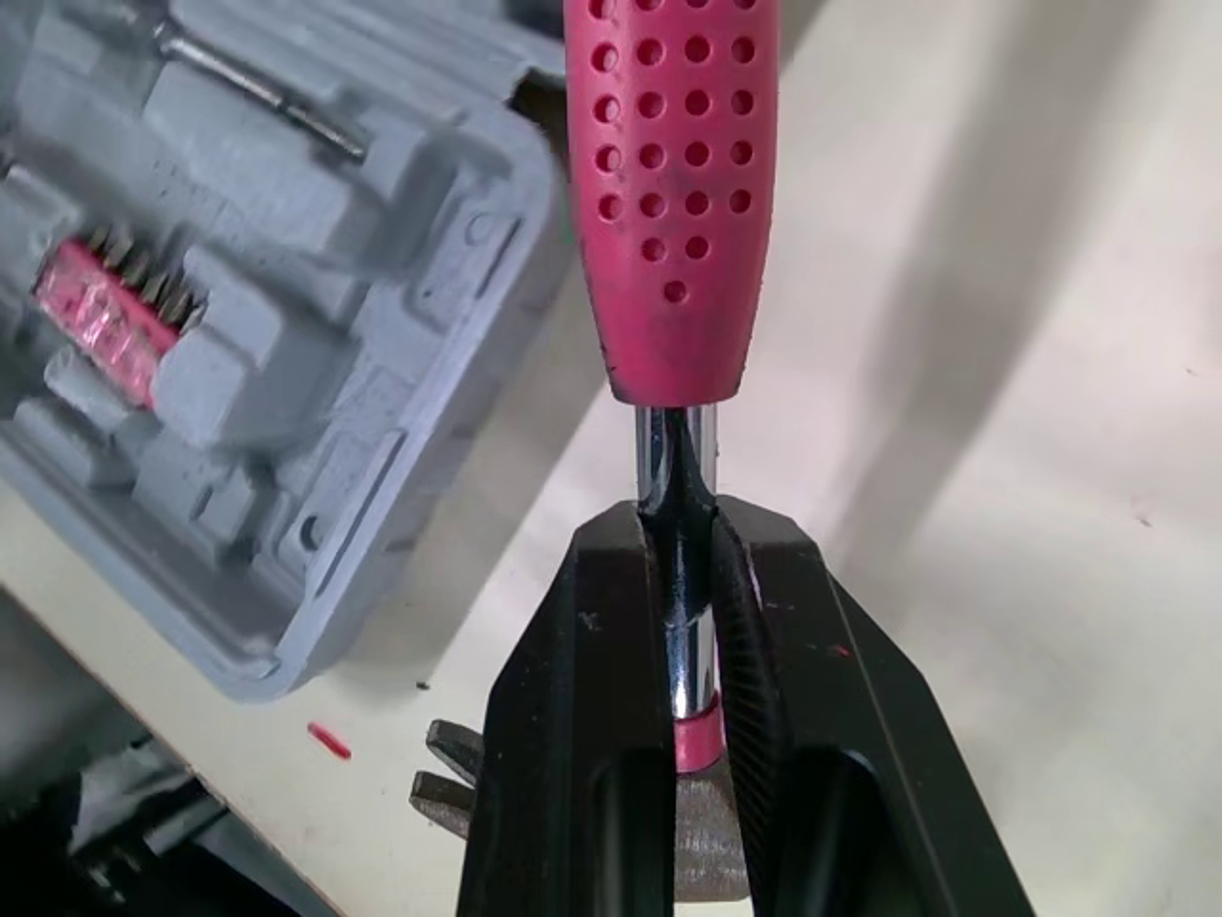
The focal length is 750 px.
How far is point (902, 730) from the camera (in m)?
0.06
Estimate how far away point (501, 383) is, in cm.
13.9
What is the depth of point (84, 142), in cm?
17.6
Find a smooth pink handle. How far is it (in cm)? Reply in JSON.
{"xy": [673, 77], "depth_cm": 7.2}
